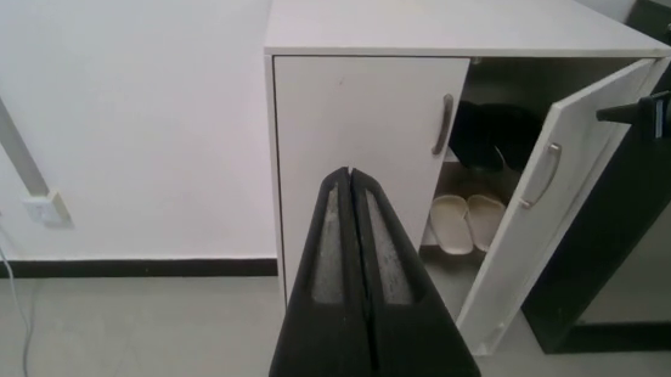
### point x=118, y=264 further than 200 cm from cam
No

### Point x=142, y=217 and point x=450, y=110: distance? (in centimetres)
90.1

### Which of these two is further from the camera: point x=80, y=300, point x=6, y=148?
point x=80, y=300

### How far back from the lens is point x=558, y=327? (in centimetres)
107.5

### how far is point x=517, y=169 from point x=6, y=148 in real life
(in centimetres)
113.5

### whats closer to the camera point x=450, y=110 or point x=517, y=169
point x=450, y=110

